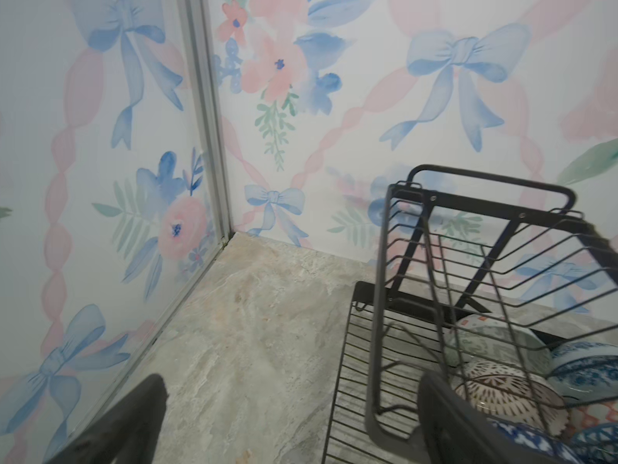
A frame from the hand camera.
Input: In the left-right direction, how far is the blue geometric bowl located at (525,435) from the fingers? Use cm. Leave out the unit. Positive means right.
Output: 22.8
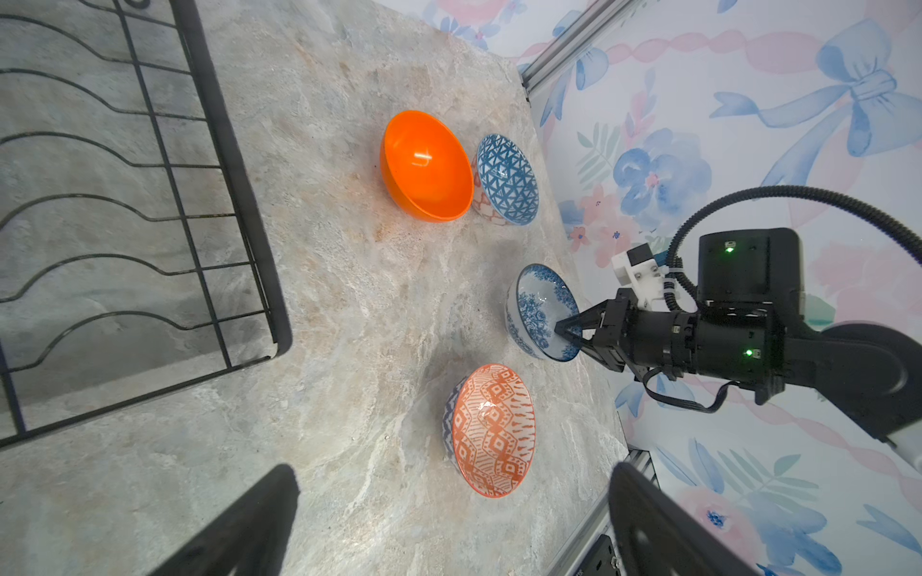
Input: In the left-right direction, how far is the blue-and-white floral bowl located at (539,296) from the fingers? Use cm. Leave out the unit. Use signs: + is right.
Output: 12.2
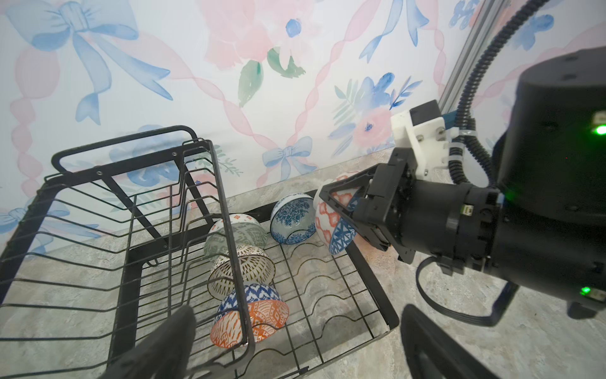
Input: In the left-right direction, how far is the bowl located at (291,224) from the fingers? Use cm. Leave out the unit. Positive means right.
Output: -1.1
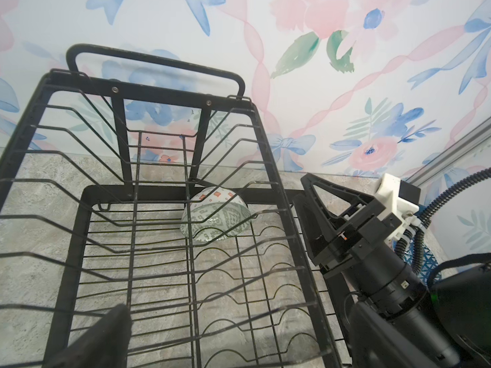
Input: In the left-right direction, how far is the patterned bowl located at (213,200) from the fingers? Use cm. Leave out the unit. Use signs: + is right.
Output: -3.7
